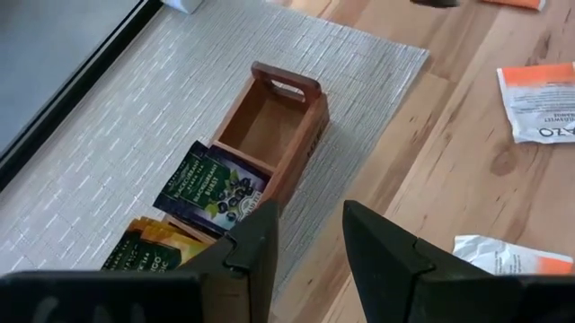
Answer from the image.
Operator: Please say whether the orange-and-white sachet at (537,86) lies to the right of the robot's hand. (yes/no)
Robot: yes
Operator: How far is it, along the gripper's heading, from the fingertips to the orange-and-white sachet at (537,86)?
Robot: about 18.7 cm
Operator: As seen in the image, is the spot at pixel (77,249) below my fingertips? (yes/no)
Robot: yes
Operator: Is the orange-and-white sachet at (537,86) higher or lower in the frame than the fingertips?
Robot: higher
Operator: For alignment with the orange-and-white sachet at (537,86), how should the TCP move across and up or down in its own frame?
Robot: right 22.5 cm, up 3.1 cm
